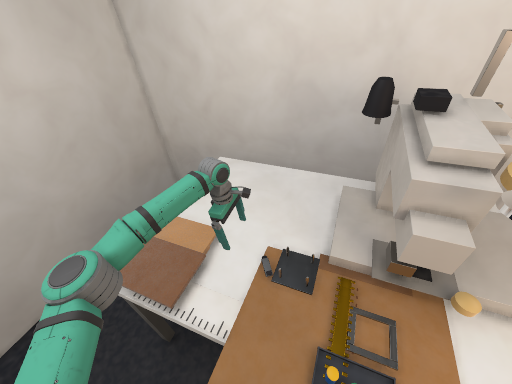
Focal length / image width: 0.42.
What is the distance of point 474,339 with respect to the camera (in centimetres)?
75.2

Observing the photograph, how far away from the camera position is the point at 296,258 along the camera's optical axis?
1011 millimetres

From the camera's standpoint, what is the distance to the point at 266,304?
2.875ft

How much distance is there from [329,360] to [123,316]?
1529 millimetres

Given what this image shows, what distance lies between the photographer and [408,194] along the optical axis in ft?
2.168

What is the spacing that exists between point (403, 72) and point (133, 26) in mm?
1925

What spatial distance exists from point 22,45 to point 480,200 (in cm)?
221.2

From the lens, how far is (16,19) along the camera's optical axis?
1.250m

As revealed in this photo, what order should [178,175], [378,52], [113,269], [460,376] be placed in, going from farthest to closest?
[178,175]
[378,52]
[460,376]
[113,269]

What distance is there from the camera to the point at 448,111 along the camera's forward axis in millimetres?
799

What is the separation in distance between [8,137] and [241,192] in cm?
155.3

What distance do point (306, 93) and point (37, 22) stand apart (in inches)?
65.96

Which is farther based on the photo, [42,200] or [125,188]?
[125,188]

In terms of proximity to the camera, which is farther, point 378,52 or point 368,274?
point 378,52

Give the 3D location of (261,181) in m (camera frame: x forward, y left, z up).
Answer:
(1.484, -0.036, 0.069)

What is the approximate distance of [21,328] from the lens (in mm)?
1556

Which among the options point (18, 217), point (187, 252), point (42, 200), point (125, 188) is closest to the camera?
point (187, 252)

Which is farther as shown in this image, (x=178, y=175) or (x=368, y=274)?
(x=178, y=175)

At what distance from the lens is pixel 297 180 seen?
1465 millimetres

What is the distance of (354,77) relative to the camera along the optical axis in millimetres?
1398

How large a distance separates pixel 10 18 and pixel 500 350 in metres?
2.607

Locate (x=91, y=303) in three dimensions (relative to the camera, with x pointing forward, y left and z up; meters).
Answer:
(0.420, 0.305, -0.206)

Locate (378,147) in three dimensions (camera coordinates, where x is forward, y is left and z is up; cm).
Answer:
(160.6, -86.7, 31.5)
